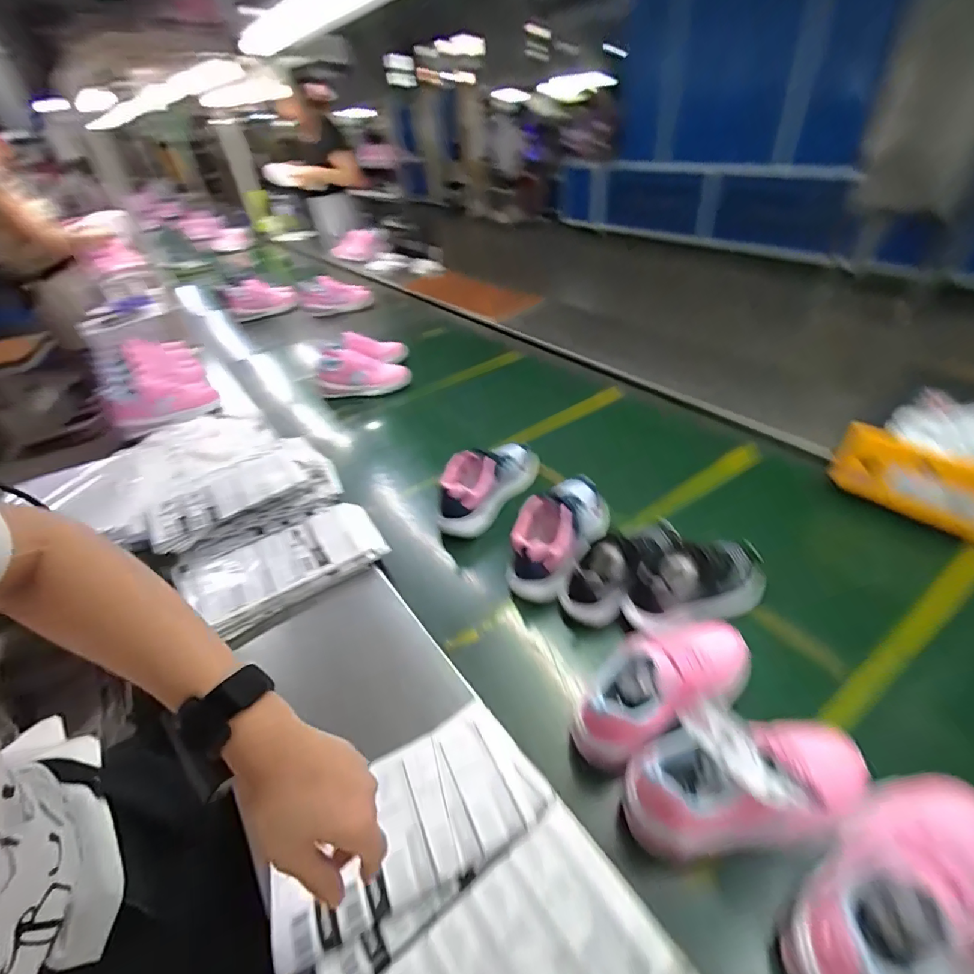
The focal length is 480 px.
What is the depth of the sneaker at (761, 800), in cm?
45.9
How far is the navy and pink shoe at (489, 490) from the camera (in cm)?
87.0
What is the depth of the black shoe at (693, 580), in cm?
65.6
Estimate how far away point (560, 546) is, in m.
0.708
